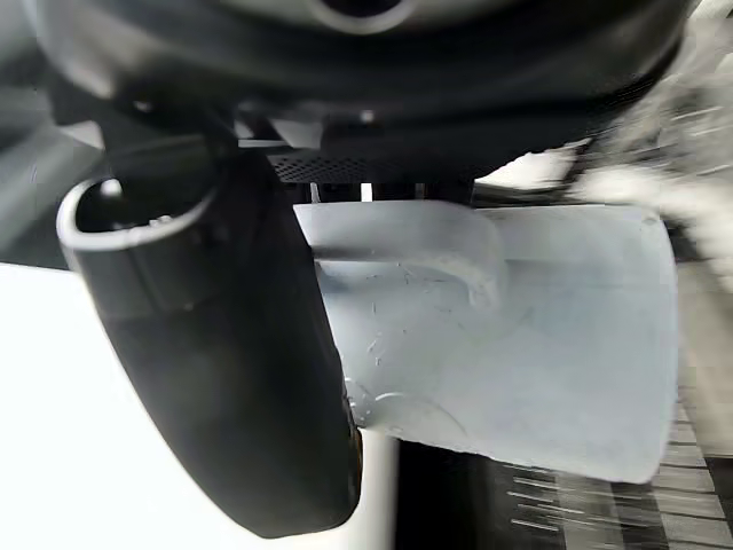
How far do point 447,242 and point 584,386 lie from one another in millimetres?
47

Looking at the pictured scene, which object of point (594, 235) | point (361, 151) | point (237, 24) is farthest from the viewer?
point (594, 235)

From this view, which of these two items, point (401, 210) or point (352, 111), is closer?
point (352, 111)

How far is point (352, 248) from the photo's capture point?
8.3 centimetres

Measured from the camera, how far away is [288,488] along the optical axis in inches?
2.81

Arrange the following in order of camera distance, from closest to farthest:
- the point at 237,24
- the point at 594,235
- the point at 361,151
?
1. the point at 237,24
2. the point at 361,151
3. the point at 594,235

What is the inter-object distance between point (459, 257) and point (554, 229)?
3.3 cm

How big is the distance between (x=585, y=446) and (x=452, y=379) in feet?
0.11

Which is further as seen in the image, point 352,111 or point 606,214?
point 606,214

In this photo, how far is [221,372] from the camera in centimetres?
5.6

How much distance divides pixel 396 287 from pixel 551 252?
0.134 ft

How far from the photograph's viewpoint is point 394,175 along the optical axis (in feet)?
0.24

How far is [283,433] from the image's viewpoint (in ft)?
0.21

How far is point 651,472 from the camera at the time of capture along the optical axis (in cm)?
7.9

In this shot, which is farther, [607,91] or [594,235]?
[594,235]

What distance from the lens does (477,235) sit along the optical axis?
7.9 centimetres

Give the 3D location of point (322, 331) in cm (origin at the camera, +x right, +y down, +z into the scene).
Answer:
(-1.0, 1.1, 6.8)

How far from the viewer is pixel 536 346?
0.08 meters

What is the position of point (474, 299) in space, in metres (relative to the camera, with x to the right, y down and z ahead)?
(0.026, 0.005, 0.086)

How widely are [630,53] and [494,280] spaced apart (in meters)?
0.05

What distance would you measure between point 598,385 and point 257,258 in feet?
0.27

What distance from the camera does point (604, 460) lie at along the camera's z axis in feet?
0.26

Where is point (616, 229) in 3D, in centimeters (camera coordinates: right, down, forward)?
(6.2, -1.2, 8.7)
